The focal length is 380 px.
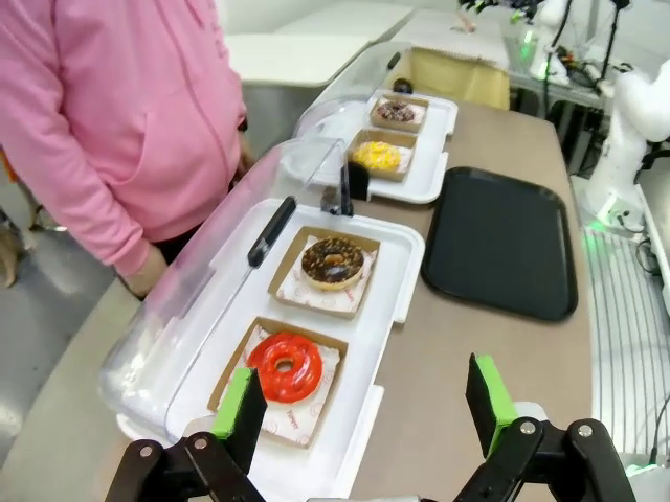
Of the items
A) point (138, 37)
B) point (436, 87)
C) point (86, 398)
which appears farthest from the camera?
point (436, 87)

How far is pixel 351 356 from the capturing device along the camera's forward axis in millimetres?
481

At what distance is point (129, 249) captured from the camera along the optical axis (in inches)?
21.76

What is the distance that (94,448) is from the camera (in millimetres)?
1107

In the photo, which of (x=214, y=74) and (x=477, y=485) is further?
(x=214, y=74)

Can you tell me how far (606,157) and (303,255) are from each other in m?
0.830

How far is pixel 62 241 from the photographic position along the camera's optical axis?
1.839 m

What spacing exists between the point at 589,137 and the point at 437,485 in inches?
76.46

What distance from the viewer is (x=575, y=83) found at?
1.496 meters

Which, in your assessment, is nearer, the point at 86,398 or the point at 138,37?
the point at 138,37

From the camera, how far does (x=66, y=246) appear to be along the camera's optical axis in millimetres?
1808

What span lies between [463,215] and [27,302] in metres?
2.145

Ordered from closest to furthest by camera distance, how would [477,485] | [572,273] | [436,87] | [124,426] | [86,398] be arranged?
[477,485], [124,426], [572,273], [86,398], [436,87]

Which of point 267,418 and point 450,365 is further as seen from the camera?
point 450,365

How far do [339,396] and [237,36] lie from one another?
176.5cm

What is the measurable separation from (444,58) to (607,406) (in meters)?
1.624

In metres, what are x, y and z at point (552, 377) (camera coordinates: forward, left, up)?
(0.446, -0.300, -0.166)

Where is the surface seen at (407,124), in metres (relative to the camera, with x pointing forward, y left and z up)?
(0.850, -0.172, 0.312)

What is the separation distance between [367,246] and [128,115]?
42.1 cm

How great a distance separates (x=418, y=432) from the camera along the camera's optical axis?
0.411 meters

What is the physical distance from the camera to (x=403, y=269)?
57.4cm

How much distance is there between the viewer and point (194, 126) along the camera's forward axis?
0.574 m

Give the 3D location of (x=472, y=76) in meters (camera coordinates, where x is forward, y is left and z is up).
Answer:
(1.596, -0.659, 0.861)
